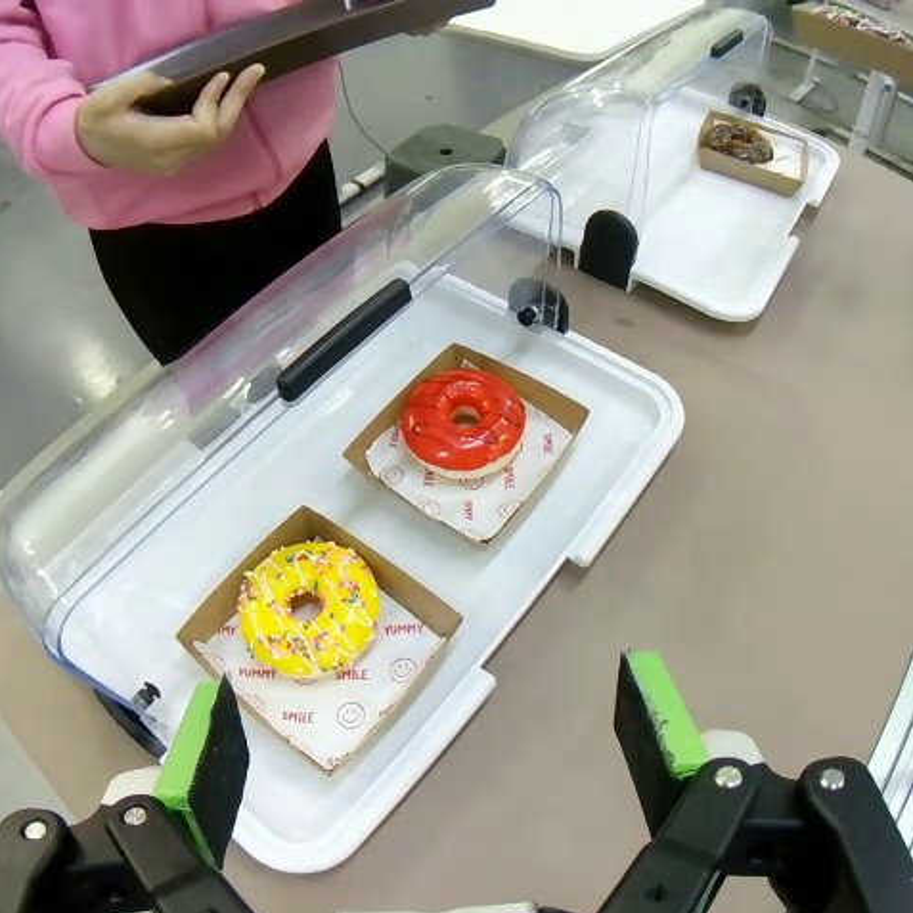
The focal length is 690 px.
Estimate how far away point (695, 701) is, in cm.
41.7
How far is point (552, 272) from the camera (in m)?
0.54
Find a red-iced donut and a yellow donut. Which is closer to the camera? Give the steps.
Red-iced donut: at (462, 420), depth: about 51.8 cm
Yellow donut: at (322, 573), depth: about 44.4 cm
Depths: 44.4 < 51.8
Answer: yellow donut
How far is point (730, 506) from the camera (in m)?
0.50
